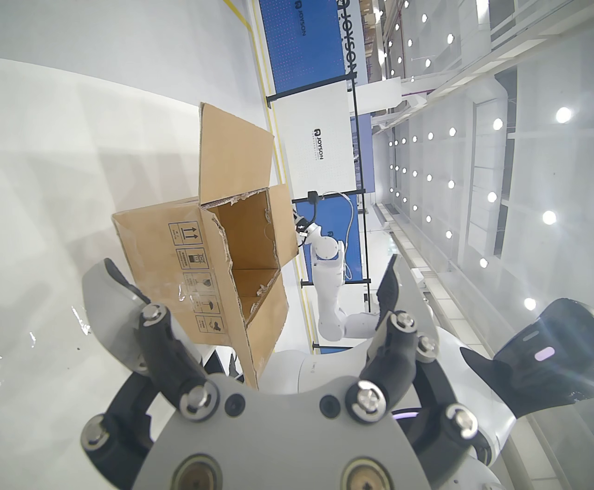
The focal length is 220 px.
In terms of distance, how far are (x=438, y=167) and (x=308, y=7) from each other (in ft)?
17.507

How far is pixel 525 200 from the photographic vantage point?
12.677ft

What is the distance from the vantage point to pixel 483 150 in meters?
4.539

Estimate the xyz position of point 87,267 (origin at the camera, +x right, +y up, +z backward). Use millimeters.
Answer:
(-272, -25, -296)

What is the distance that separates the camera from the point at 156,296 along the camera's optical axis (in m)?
0.359

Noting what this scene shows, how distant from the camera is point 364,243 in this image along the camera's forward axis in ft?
11.070

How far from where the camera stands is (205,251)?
0.309m

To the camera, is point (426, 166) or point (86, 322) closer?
point (86, 322)

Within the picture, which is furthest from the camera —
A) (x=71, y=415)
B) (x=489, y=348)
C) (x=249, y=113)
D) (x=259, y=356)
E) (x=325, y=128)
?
(x=489, y=348)

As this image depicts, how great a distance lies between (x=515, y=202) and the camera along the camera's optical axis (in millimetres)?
4049

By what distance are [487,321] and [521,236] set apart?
1.929 m

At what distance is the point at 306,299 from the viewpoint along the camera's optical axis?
4.008 meters

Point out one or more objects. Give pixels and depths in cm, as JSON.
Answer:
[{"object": "box", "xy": [209, 259], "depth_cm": 31.3}]

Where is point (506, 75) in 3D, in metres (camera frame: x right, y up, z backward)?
(4.363, 3.395, -3.833)

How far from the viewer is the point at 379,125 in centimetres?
645.6

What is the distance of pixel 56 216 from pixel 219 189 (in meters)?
0.207

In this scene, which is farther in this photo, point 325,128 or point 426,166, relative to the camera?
point 426,166

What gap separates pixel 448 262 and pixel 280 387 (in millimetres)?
6949
